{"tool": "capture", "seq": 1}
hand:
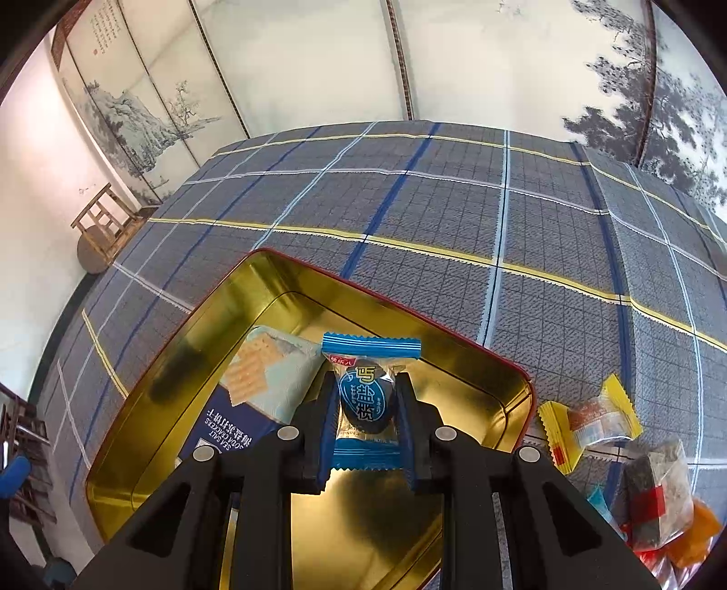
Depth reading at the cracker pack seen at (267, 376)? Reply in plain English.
I'd estimate 15.2cm.
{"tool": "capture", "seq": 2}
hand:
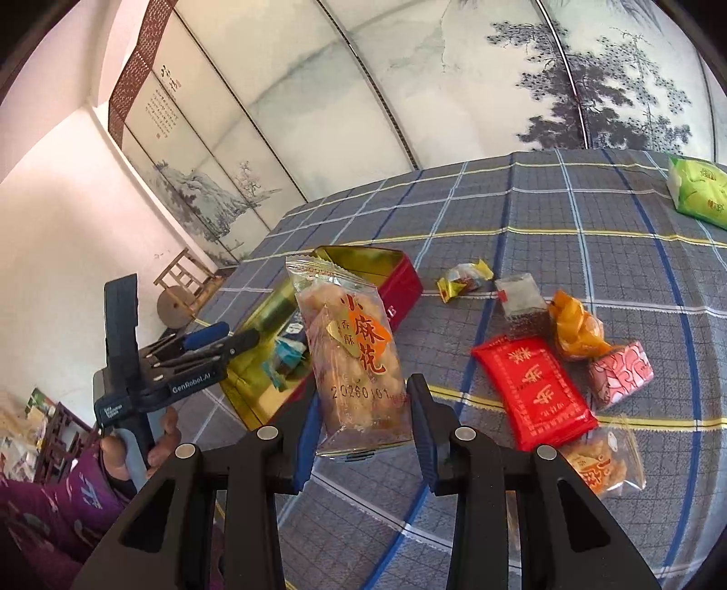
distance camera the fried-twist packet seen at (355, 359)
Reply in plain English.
I'd say 11.0cm.
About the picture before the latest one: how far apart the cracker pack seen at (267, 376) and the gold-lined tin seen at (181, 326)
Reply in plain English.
Just about 6.3cm.
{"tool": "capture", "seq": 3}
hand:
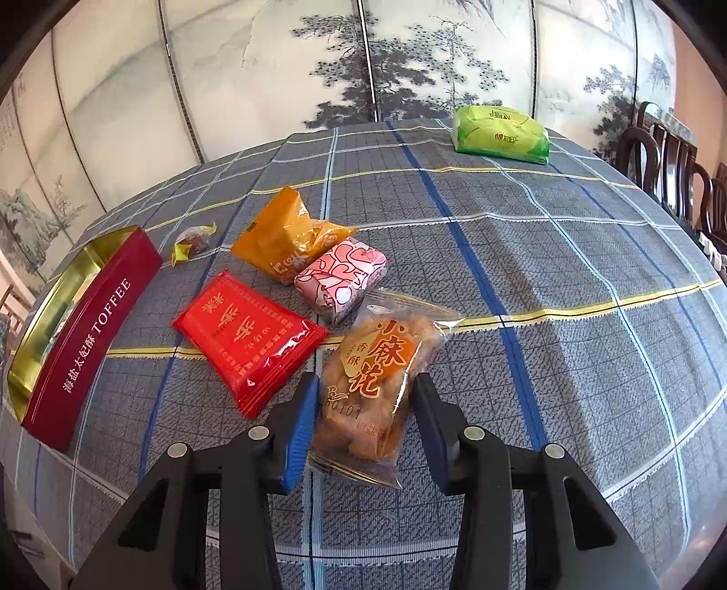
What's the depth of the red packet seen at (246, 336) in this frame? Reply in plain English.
About 14.6cm from the camera.
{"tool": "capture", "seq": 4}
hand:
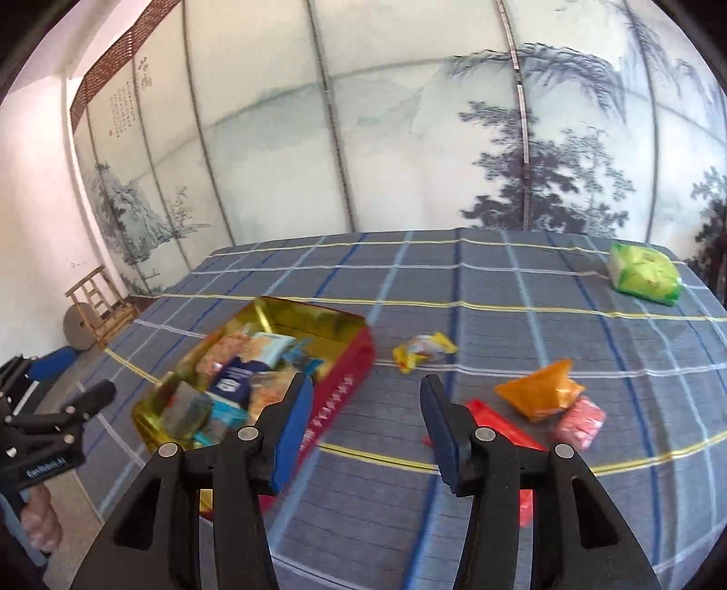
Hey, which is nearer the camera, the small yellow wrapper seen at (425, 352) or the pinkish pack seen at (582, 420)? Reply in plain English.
Going with the pinkish pack.
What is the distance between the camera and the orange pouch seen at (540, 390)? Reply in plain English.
Estimated at 18.4cm.
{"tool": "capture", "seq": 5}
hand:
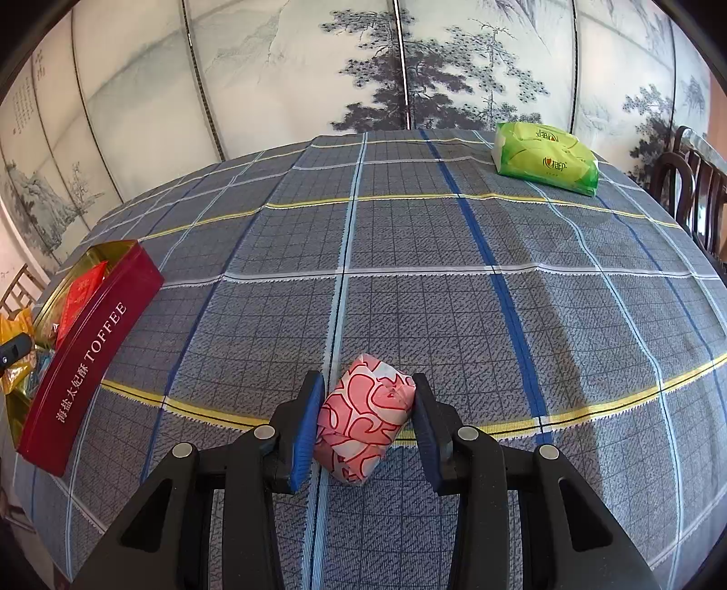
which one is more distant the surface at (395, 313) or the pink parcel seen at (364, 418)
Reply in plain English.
The surface at (395, 313) is further away.
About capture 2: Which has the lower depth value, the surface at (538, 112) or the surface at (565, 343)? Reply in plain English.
The surface at (565, 343) is the nearer one.
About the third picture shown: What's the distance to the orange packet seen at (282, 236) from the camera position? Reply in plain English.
Roughly 16.1cm.
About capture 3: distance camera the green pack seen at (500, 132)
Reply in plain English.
Its depth is about 28.1cm.
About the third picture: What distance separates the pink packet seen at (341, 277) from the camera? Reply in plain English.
About 15.0cm.
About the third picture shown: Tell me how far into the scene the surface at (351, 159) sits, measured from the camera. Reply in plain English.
That's 33.7cm.
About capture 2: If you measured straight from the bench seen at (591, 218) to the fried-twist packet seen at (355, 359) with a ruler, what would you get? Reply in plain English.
It comes to 34.3cm.
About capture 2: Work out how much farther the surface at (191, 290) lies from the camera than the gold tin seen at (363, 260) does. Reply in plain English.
163.6cm farther.
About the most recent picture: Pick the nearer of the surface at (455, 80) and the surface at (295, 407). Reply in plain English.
The nearer one is the surface at (295, 407).
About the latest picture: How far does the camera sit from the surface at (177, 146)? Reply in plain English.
It's roughly 57.2cm from the lens.
